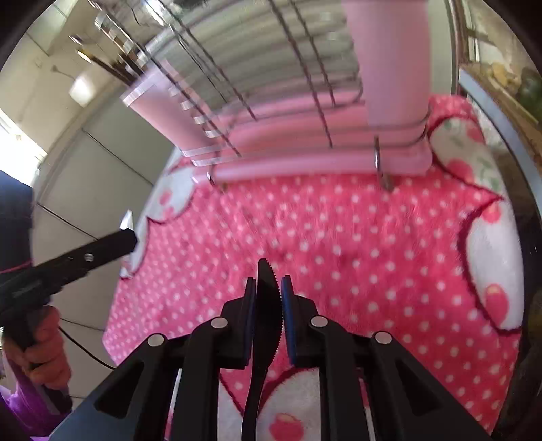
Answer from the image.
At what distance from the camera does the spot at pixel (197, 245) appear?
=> approximately 0.235 metres
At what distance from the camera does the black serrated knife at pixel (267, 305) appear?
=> approximately 0.115 metres
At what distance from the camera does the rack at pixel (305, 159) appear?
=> approximately 0.174 metres
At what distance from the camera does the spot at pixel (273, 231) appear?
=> approximately 0.198 metres
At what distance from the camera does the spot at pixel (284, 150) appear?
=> approximately 0.187 metres
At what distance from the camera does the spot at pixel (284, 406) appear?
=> approximately 0.121 metres
